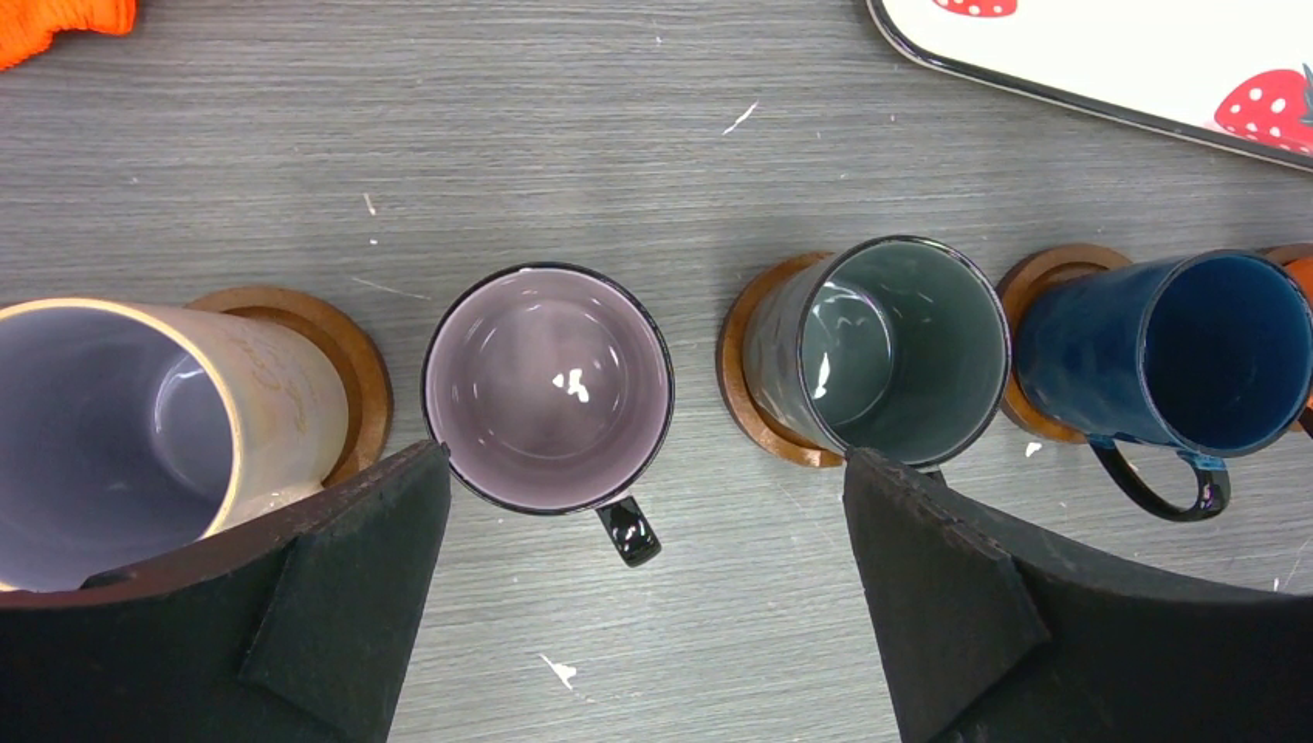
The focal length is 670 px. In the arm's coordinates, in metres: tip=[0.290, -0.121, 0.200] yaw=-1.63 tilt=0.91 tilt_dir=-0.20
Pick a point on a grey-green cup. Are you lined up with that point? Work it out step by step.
Grey-green cup: at (877, 356)
Spot straight below the gripper: (588, 422)
Offset right in the image ≈ 0.146 m
Offset up in the image ≈ 0.032 m
Image right, in the arm's axes = (cos(yaw), sin(yaw)) = (cos(-1.63), sin(-1.63)) = (-0.059, -0.998)
Image up, in the arm's axes = (-sin(yaw), cos(yaw)) = (0.998, -0.059)
Move = offset right × image right + offset up × image up = 0.146 × (-0.059, -0.998) + 0.032 × (0.998, -0.059) = (0.023, -0.148) m
Goal = tip + move = (0.290, -0.121) + (0.023, -0.148) = (0.313, -0.269) m
Length of the move = √(0.023² + (-0.148)²) = 0.150 m
Lined up (within 0.02 m)? 0.150 ≥ 0.02, so no
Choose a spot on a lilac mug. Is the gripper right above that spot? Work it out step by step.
Lilac mug: at (548, 375)
Spot straight below the gripper: (588, 422)
Offset right in the image ≈ -0.018 m
Offset up in the image ≈ 0.022 m
Image right, in the arm's axes = (cos(yaw), sin(yaw)) = (cos(-1.63), sin(-1.63)) = (-0.059, -0.998)
Image up, in the arm's axes = (-sin(yaw), cos(yaw)) = (0.998, -0.059)
Move = offset right × image right + offset up × image up = -0.018 × (-0.059, -0.998) + 0.022 × (0.998, -0.059) = (0.023, 0.017) m
Goal = tip + move = (0.290, -0.121) + (0.023, 0.017) = (0.313, -0.104) m
Length of the move = √(0.023² + 0.017²) = 0.029 m
Lined up (within 0.02 m)? 0.029 ≥ 0.02, so no
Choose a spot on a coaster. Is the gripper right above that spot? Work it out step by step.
Coaster: at (276, 305)
Spot straight below the gripper: (588, 422)
Offset right in the image ≈ -0.139 m
Offset up in the image ≈ 0.053 m
Image right, in the arm's axes = (cos(yaw), sin(yaw)) = (cos(-1.63), sin(-1.63)) = (-0.059, -0.998)
Image up, in the arm's axes = (-sin(yaw), cos(yaw)) = (0.998, -0.059)
Move = offset right × image right + offset up × image up = -0.139 × (-0.059, -0.998) + 0.053 × (0.998, -0.059) = (0.061, 0.136) m
Goal = tip + move = (0.290, -0.121) + (0.061, 0.136) = (0.351, 0.015) m
Length of the move = √(0.061² + 0.136²) = 0.149 m
Lined up (within 0.02 m)? 0.149 ≥ 0.02, so no
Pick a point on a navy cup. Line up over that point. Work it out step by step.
Navy cup: at (1165, 347)
Spot straight below the gripper: (588, 422)
Offset right in the image ≈ 0.298 m
Offset up in the image ≈ 0.037 m
Image right, in the arm's axes = (cos(yaw), sin(yaw)) = (cos(-1.63), sin(-1.63)) = (-0.059, -0.998)
Image up, in the arm's axes = (-sin(yaw), cos(yaw)) = (0.998, -0.059)
Move = offset right × image right + offset up × image up = 0.298 × (-0.059, -0.998) + 0.037 × (0.998, -0.059) = (0.019, -0.300) m
Goal = tip + move = (0.290, -0.121) + (0.019, -0.300) = (0.309, -0.421) m
Length of the move = √(0.019² + (-0.300)²) = 0.301 m
Lined up already (within 0.02 m)? 0.301 ≥ 0.02, so no
